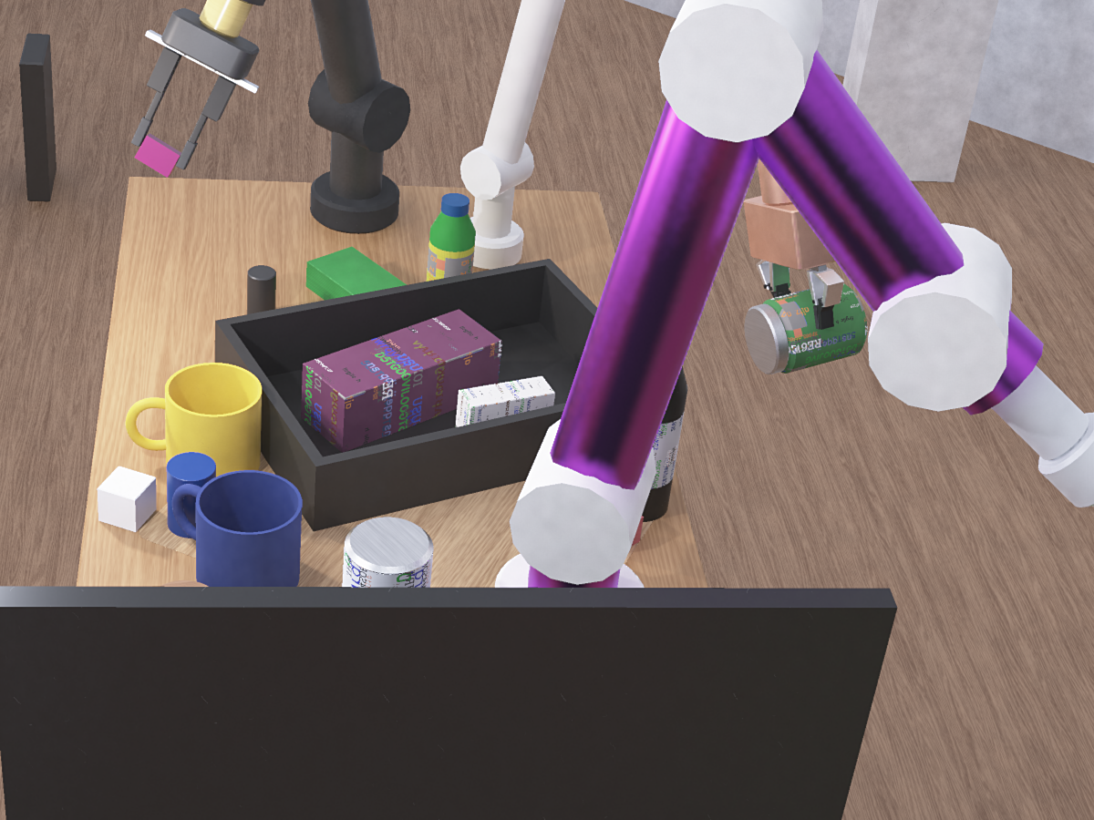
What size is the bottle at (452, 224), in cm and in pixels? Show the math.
Physical size ≈ 9.0 cm
Opposite edges: (449, 276), (455, 193)
Size in pixels = √((455 − 449)² + (276 − 193)²) = 83 px
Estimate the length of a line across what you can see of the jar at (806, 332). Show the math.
Physical size ≈ 7.6 cm
Opposite edges: (796, 292), (815, 365)
Size in pixels = √((815 − 796)² + (365 − 292)²) = 75 px
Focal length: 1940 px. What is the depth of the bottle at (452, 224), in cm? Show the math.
Depth = focal length × physical size ÷ size in pixels = 1940 × 9.0 ÷ 83 = 210.4 cm
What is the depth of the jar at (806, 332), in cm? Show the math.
Depth = focal length × physical size ÷ size in pixels = 1940 × 7.6 ÷ 75 = 196.6 cm
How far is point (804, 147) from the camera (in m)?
1.39
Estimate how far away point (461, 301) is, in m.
2.06
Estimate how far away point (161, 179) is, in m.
2.31
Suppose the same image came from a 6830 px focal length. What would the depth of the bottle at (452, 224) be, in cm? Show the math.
Depth = focal length × physical size ÷ size in pixels = 6830 × 9.0 ÷ 83 = 740.6 cm
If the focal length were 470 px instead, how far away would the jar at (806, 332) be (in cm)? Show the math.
Depth = focal length × physical size ÷ size in pixels = 470 × 7.6 ÷ 75 = 47.6 cm
